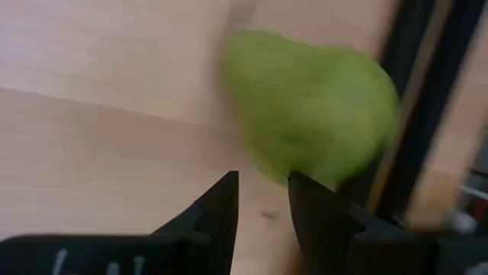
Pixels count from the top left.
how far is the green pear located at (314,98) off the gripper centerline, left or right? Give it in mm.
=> 19 mm to the right
